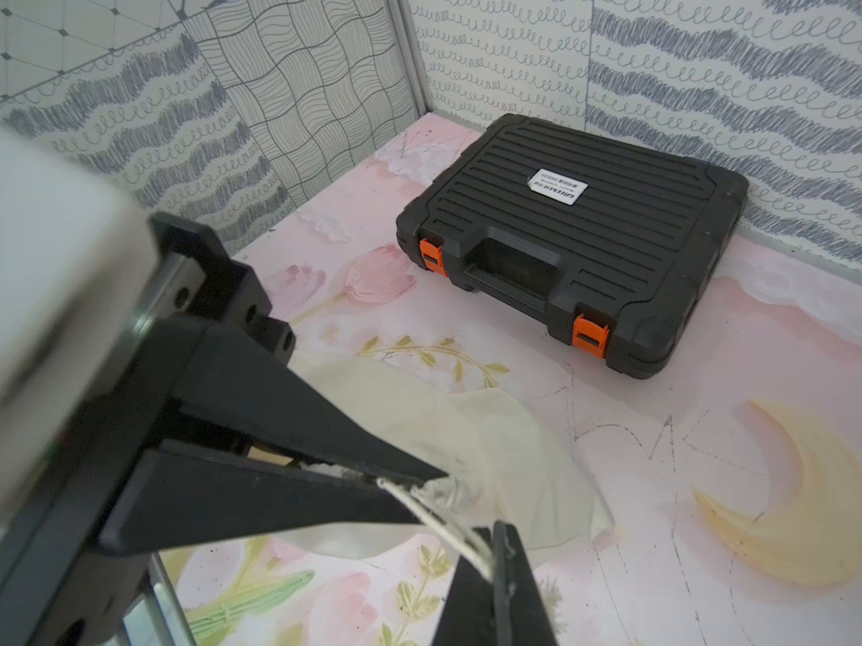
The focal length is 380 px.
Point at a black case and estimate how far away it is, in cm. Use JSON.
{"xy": [604, 267], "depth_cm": 40.9}
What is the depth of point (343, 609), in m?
0.343
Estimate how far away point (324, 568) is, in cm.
36.3
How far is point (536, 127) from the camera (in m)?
0.563
